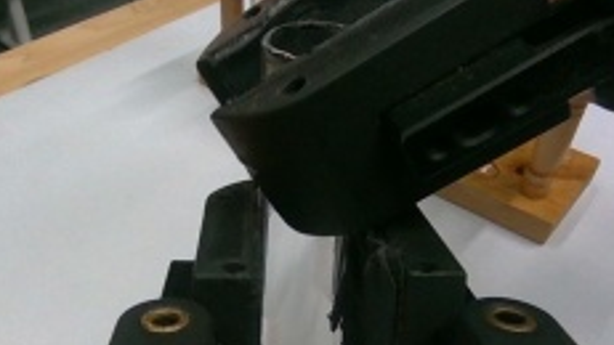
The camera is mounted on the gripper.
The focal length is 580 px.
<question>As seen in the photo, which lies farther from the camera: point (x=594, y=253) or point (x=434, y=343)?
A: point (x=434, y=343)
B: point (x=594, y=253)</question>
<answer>B</answer>
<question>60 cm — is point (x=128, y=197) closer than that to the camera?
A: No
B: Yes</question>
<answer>B</answer>
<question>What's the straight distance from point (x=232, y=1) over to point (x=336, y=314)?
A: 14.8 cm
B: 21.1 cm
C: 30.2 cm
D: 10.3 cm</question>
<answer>C</answer>
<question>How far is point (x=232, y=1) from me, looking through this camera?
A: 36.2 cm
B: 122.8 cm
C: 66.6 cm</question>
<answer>A</answer>
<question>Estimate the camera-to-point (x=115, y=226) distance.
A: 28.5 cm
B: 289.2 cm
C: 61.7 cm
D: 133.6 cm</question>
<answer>A</answer>
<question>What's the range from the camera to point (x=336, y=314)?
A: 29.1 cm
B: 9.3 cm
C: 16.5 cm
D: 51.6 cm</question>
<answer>B</answer>
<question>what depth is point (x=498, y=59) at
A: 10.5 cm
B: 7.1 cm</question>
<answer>B</answer>
